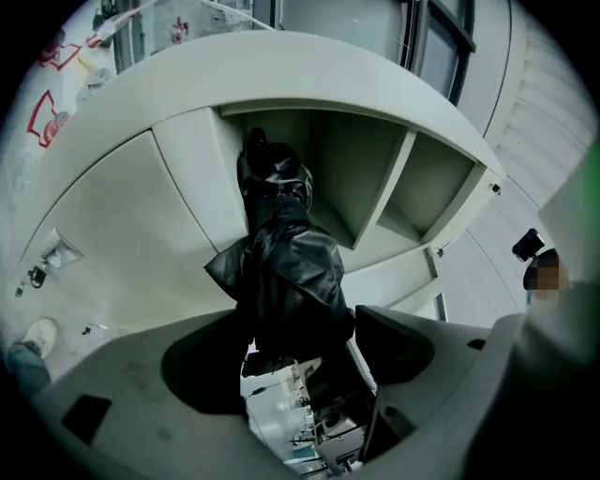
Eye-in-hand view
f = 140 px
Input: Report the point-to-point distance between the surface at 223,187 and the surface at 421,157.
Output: Estimated: 447 mm.
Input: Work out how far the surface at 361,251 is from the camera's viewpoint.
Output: Depth: 305 mm.
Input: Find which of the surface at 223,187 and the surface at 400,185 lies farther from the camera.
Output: the surface at 400,185
